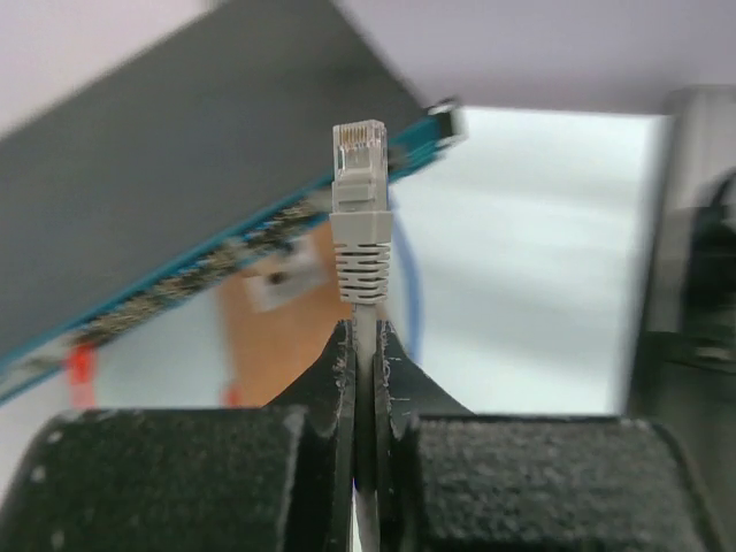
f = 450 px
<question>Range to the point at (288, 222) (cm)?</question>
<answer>about 31.4 centimetres</answer>
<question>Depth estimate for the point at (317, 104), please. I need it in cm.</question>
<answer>about 34.0 centimetres</answer>
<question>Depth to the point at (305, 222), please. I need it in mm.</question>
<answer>about 327 millimetres</answer>
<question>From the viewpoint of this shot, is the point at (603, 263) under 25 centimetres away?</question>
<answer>no</answer>
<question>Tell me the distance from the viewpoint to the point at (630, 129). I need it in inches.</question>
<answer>about 24.8 inches</answer>
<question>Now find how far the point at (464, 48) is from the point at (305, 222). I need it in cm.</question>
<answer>about 53.6 centimetres</answer>
